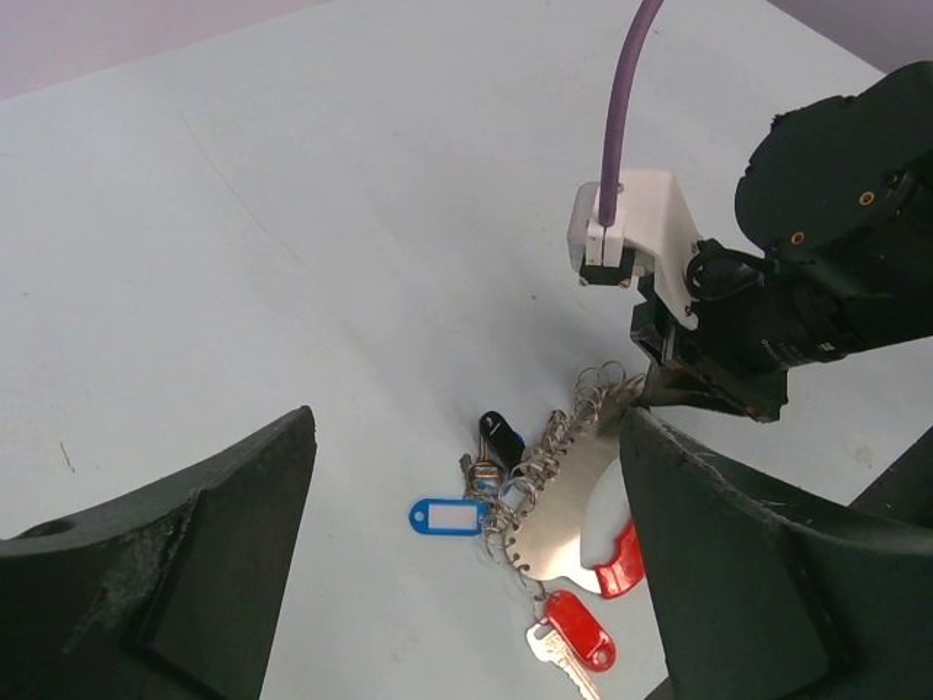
[request] Is the red-headed key at pixel x=578, y=630 right of the claw?
(A) No
(B) Yes
[reply] B
[request] Given a maximum fingertip travel of 13 centimetres, is the blue tag at pixel x=454, y=516 out of reach of the gripper?
(A) No
(B) Yes
[reply] B
[request] If you had to move the black-headed key at pixel x=502, y=435 by hand to line it up with the gripper, which sideways direction in the image would you move it?
(A) left
(B) right
[reply] A
[request] Considering only the image's vertical axis, to reach the black-headed key at pixel x=502, y=435, which way does the red-headed key at pixel x=578, y=630 need to move?
(A) up
(B) down
[reply] A
